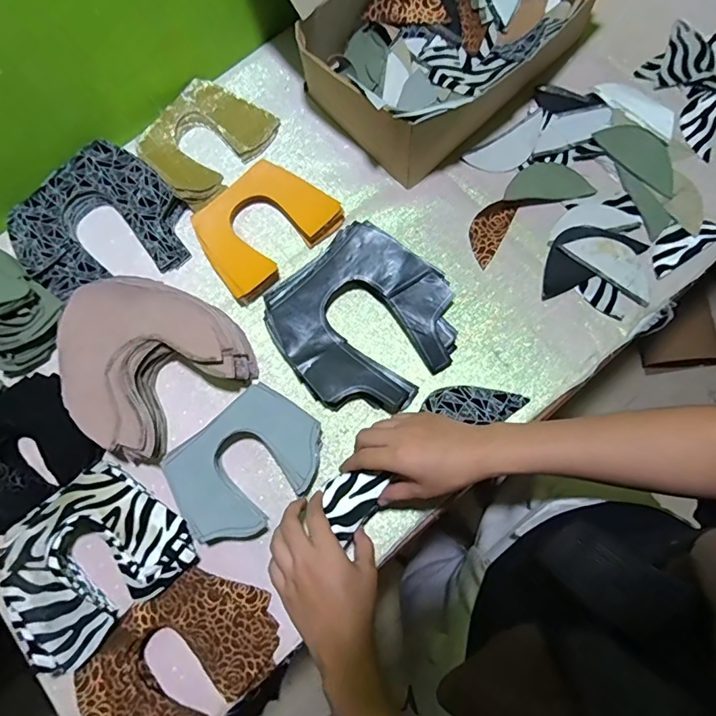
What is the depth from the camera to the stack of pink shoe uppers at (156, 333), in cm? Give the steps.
Opposite edges: (59, 370), (258, 370)
Actual size across the line of sight ≈ 22.0 cm
Size in pixels = 258 - 59 = 199 px
Focal length ≈ 480 px
Depth = focal length · actual size / size in pixels = 480 · 22.0 / 199 = 53.1 cm
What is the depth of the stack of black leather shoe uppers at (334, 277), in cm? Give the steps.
Opposite edges: (302, 382), (435, 267)
Actual size across the line of sight ≈ 19.6 cm
Size in pixels = √((435 - 302)² + (382 - 267)²) = 176 px
Depth = focal length · actual size / size in pixels = 480 · 19.6 / 176 = 53.5 cm
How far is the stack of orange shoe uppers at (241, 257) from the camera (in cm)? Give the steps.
Opposite edges: (228, 289), (336, 199)
Actual size across the line of sight ≈ 17.0 cm
Size in pixels = √((336 - 228)² + (289 - 199)²) = 141 px
Depth = focal length · actual size / size in pixels = 480 · 17.0 / 141 = 57.9 cm
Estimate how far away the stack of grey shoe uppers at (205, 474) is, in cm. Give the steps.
Opposite edges: (188, 530), (318, 421)
Actual size across the line of sight ≈ 17.8 cm
Size in pixels = √((318 - 188)² + (530 - 421)²) = 170 px
Depth = focal length · actual size / size in pixels = 480 · 17.8 / 170 = 50.3 cm
